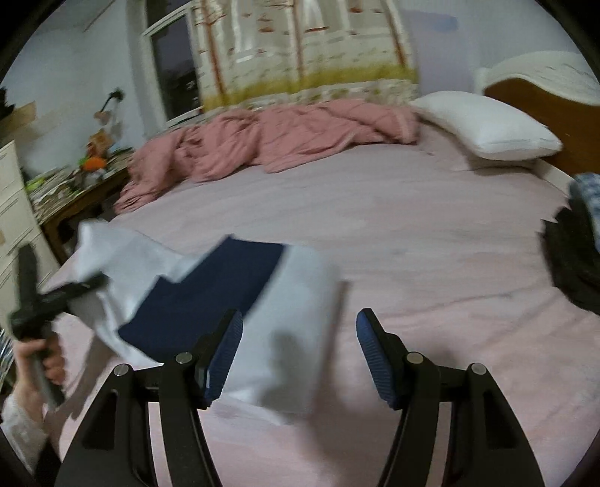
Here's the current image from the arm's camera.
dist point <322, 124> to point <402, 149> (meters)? 0.360 m
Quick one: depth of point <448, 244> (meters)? 0.321 m
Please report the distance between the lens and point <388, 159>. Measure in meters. 0.727 m
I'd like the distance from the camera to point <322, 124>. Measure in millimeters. 895 mm
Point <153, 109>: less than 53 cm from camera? No
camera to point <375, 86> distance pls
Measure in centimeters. 88.8 cm
